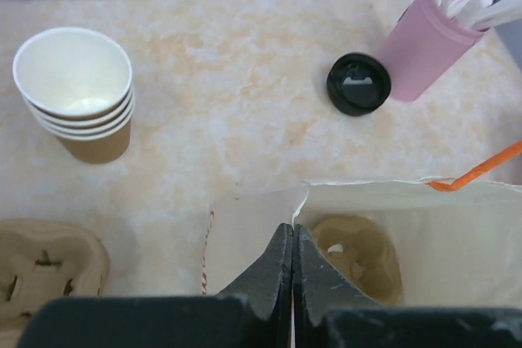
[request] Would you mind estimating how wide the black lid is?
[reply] Approximately 3.6 in.
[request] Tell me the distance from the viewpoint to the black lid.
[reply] That's 21.4 in.
